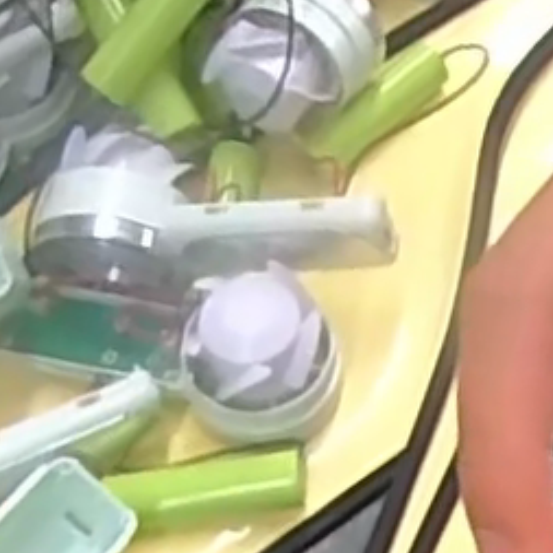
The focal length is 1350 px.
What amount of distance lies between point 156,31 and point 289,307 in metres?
0.081

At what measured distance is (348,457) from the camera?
340 millimetres

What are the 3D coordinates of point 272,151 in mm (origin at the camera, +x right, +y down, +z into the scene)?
(-1, -35, 378)

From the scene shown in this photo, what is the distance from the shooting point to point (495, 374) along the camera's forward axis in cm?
22.1

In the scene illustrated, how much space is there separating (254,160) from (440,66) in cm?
6.1

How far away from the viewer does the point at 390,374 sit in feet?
1.135

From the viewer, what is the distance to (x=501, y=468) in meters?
0.217

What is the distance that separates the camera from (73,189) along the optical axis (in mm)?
341

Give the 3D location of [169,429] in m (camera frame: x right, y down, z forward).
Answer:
(-0.027, 0.039, 0.345)

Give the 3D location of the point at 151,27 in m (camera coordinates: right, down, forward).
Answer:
(-0.032, -0.063, 0.348)

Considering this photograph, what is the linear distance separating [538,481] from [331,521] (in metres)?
0.126

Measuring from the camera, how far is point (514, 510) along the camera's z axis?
215 mm

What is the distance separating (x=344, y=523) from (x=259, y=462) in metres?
0.028

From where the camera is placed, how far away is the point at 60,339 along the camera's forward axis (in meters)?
0.357

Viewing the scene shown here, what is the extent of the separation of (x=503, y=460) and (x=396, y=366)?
129mm

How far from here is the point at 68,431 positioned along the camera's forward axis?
32.5cm

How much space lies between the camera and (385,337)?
1.142 feet
